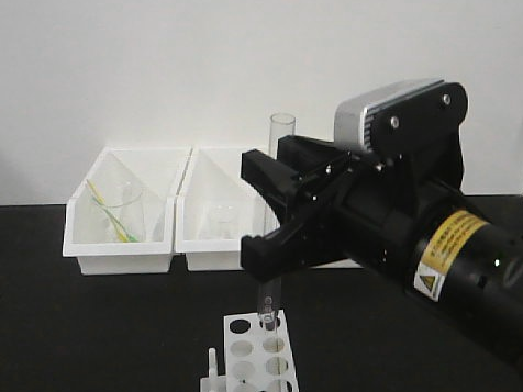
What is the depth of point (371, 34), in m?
0.902
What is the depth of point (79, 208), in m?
0.815
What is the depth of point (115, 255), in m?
0.797
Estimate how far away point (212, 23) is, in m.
0.888
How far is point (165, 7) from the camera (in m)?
0.875
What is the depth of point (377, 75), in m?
0.930
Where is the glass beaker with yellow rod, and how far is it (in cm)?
(123, 203), 98.5 cm
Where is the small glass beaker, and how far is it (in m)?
(223, 219), 0.944 m
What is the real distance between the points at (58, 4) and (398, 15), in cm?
55.1
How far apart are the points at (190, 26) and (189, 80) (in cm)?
9.2
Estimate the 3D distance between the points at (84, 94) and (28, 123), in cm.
11.7
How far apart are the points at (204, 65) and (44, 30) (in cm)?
26.5
